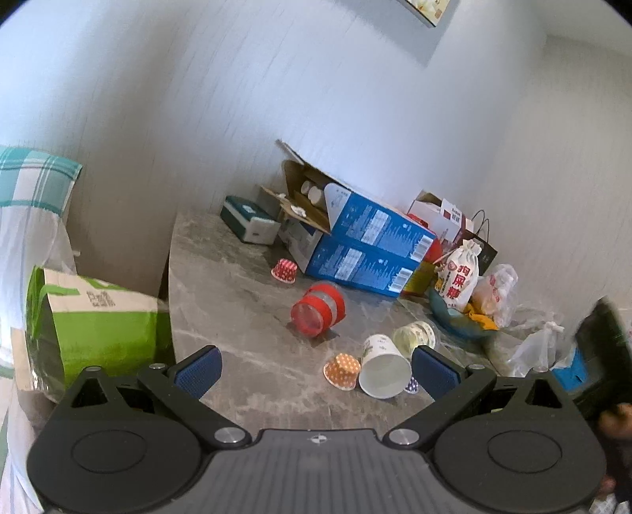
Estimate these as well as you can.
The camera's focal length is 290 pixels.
depth check: point 535,170 vs the white paper cup at pixel 383,369, which is farther
Reply in plain English.
Point 535,170 is deeper.
depth check: point 165,124 vs point 136,416, which is farther
Reply in plain English.
Point 165,124 is deeper.
depth check: point 557,237 vs point 144,343, which is farther
Reply in plain English.
Point 557,237 is deeper.
depth check: point 187,289 vs point 157,277, which is farther
Reply in plain English.
Point 157,277 is deeper.
Kindly provide the distance between point 157,277 and the white paper cup at pixel 383,369. Reply in plain English.
About 66.4 centimetres.
